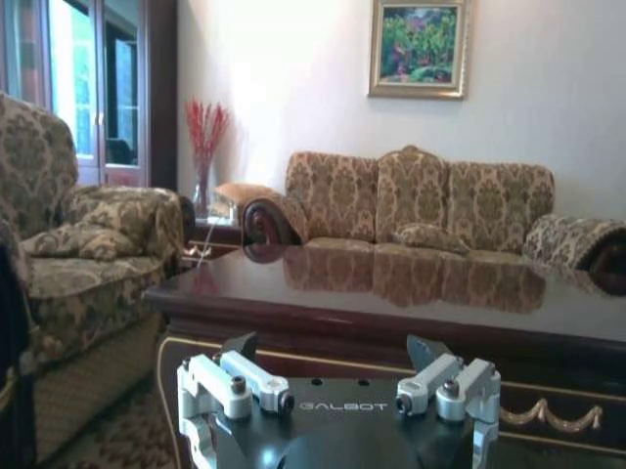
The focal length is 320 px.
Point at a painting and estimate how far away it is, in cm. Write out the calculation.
Location: (421, 36)
Opposite edges: (372, 47), (466, 49)
Apparent span = √((466 - 372)² + (49 - 47)²) = 94 px
True span ≈ 78.3 cm
Distance from the camera = focal length × true span / apparent span = 320 × 78.3 / 94 = 266.6 cm
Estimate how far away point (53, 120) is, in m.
1.585
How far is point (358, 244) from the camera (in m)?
2.136
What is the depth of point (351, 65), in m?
2.776
